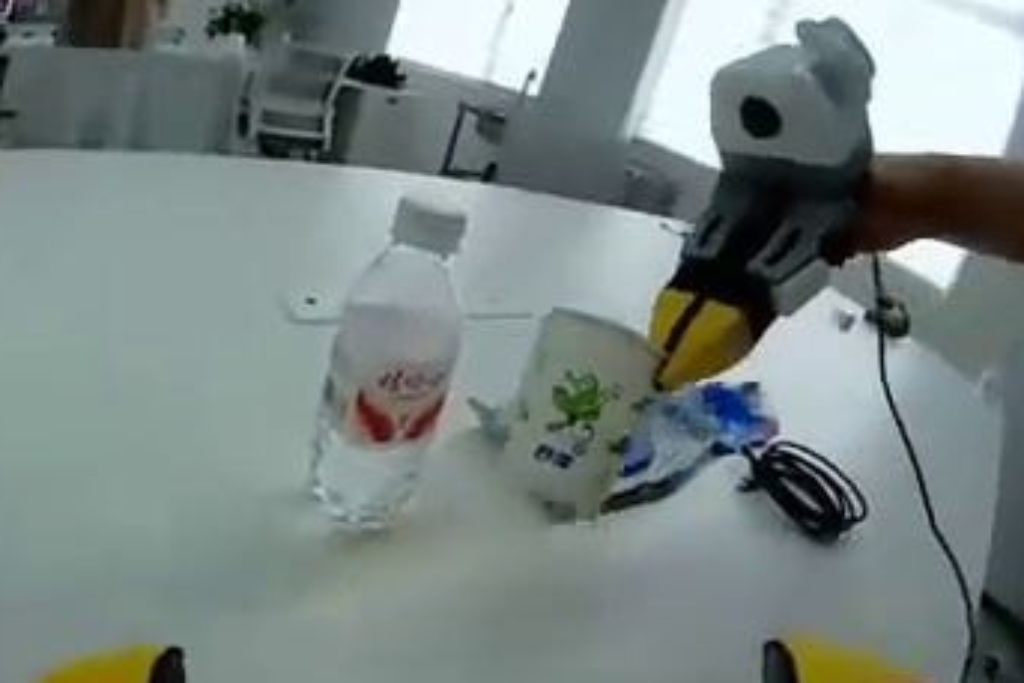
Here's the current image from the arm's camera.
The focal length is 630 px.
Q1. Would the left-right distance between the white paper cup located at column 586, row 389 and the bottle located at column 401, row 335 start shrinking if the white paper cup located at column 586, row 389 rolled toward the right of the picture?
A1. No

Q2. Counting items across the picture from one side, which side, right or left, should you count from for the white paper cup located at column 586, row 389 to be counted before the bottle located at column 401, row 335?
A2. Right

